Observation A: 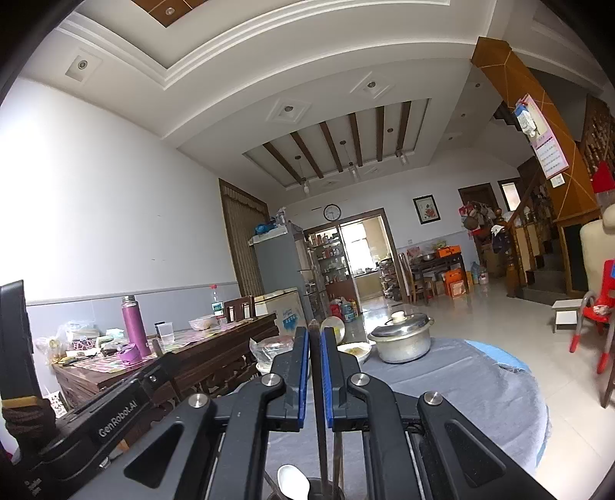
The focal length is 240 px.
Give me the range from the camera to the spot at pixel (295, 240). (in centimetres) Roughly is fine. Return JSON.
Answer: {"estimate_cm": 340}
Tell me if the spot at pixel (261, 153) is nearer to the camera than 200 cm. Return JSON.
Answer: {"estimate": false}
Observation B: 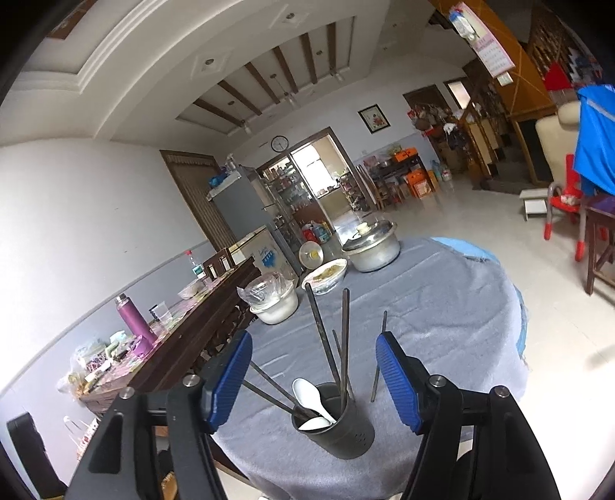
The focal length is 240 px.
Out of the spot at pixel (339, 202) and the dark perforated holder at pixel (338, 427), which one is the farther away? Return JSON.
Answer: {"estimate": "spot at pixel (339, 202)"}
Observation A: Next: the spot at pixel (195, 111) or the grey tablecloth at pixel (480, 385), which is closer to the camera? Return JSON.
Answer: {"estimate": "grey tablecloth at pixel (480, 385)"}
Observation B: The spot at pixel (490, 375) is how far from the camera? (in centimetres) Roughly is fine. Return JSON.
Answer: {"estimate_cm": 24}
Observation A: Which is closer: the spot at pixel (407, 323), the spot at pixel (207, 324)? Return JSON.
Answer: {"estimate": "spot at pixel (407, 323)"}
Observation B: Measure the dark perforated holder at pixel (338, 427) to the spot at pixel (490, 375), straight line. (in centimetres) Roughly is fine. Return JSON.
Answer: {"estimate_cm": 23}
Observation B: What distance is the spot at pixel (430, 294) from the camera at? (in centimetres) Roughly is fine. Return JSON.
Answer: {"estimate_cm": 49}
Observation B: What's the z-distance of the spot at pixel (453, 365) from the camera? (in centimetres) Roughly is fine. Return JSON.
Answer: {"estimate_cm": 30}
